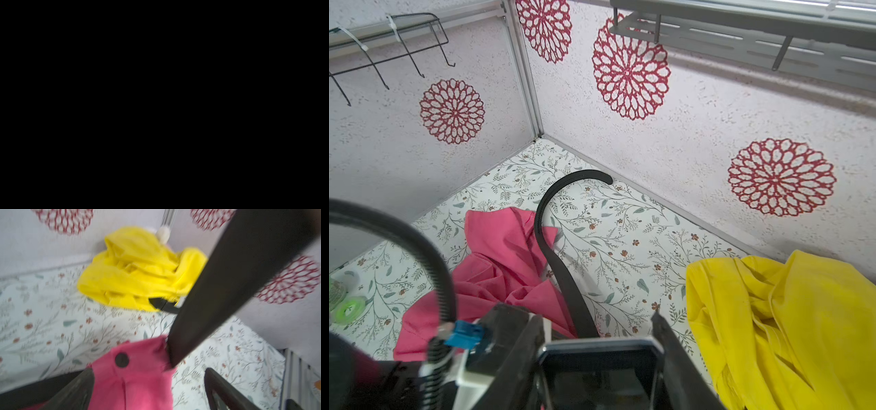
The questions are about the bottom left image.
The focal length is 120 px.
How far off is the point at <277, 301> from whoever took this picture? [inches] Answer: 18.1
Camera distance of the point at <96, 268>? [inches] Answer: 13.6
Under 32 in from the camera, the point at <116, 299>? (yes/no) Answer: Yes.
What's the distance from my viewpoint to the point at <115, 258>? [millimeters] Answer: 356
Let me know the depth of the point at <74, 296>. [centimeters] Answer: 31.4
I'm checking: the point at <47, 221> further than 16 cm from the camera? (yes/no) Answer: Yes.
